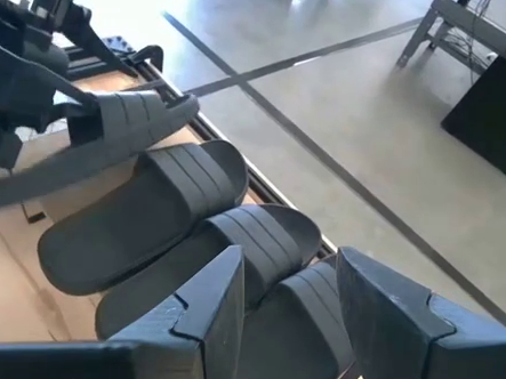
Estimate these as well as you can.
Prompt: How far is it from the grey slide at (135,120) over to the black slide at (189,183), in inches? Leave out the unit.
Response: 3.1

Prompt: How far does the black slide at (189,183) extend at its longest, in inches? Leave out the unit.
Response: 9.4

